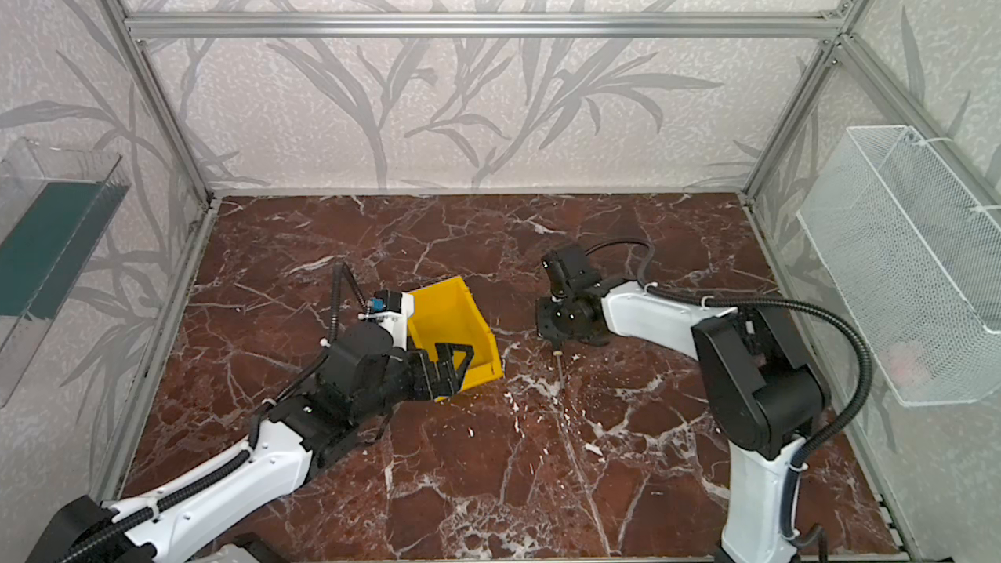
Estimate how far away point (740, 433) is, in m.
0.544
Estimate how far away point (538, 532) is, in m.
0.813
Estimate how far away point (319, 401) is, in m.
0.655
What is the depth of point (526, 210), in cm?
121.5
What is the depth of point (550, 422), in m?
0.919
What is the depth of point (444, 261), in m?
1.128
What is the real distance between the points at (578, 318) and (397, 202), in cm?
56.6
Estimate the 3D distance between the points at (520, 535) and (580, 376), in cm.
27.3
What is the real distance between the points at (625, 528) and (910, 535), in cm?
43.7
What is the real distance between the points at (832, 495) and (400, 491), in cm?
63.5
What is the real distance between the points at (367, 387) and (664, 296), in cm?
35.4
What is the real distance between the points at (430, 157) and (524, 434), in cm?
59.2
